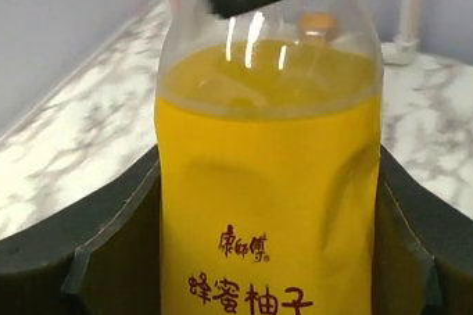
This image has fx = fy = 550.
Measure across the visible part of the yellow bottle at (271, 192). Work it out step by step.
Actual span ≈ 3.9 cm
Edges: (163, 191), (375, 194)
Span in the image = √((375 − 163)² + (194 − 191)²) = 212 px
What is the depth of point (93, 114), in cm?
81.3
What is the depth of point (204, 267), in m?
0.09
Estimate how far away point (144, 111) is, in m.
0.82
